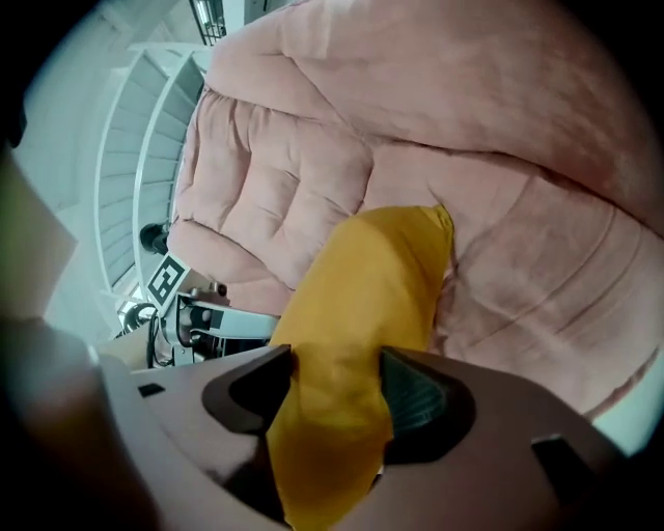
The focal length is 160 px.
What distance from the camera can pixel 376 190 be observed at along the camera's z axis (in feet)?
0.748

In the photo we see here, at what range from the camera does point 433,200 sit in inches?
5.64

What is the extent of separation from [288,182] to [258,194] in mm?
82

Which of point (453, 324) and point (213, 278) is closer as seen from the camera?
point (453, 324)

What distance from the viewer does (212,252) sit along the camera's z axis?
34.6 centimetres

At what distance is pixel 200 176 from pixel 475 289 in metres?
0.548

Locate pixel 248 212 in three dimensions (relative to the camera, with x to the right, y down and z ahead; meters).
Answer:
(-0.216, -0.139, 0.345)

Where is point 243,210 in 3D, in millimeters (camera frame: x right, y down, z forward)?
(-233, -147, 346)

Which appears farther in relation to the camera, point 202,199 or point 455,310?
point 202,199

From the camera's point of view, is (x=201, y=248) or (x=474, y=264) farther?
(x=201, y=248)

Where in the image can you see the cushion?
(375, 269)

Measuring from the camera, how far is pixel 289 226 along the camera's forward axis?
34.2 centimetres

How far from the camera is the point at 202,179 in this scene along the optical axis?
290 millimetres

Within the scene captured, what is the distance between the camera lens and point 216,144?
0.251 metres

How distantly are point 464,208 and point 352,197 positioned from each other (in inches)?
7.69

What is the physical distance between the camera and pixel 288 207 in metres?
0.339

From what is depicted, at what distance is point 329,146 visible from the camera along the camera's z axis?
8.93 inches
